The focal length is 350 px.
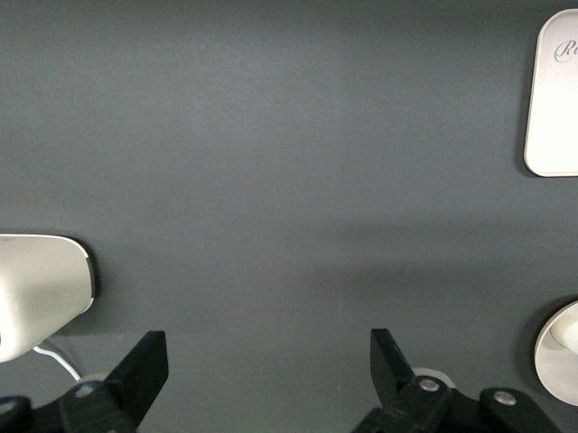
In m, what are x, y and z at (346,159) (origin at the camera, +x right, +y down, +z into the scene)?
(0.081, -0.091, 0.523)

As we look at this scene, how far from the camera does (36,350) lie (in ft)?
1.999

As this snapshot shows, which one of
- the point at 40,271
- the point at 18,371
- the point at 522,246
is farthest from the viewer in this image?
the point at 18,371

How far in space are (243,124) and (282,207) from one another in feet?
0.446

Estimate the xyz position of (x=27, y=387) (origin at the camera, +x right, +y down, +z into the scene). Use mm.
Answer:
(-484, 307, 637)

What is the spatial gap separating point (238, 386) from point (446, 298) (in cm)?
38.7

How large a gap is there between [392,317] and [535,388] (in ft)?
0.930

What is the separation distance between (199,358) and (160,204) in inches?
10.91

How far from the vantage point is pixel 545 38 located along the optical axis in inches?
18.55

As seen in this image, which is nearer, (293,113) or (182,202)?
(293,113)

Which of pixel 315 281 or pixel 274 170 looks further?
pixel 315 281

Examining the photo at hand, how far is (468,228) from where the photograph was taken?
0.538 m

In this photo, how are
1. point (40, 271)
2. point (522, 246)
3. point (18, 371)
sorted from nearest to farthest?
point (40, 271), point (522, 246), point (18, 371)

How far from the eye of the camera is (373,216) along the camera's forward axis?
0.540 m

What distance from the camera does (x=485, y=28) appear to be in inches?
18.74

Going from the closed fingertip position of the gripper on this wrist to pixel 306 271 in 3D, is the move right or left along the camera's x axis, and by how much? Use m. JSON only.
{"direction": "right", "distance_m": 0.034}

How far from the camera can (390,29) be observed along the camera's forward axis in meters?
0.482

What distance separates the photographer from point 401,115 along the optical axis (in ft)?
1.660

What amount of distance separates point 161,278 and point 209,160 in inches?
8.43

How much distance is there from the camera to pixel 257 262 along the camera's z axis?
1.853 ft

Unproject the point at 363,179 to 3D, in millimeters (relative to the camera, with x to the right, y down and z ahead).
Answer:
(108, -62, 528)

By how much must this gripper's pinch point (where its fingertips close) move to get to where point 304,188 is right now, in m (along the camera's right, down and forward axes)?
(0.030, -0.112, 0.371)

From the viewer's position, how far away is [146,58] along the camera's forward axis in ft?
1.652

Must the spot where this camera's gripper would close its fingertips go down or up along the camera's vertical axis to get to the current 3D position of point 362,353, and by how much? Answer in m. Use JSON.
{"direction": "down", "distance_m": 0.163}

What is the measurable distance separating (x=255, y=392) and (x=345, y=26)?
60.9 cm

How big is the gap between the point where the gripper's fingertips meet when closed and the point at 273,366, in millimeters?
482
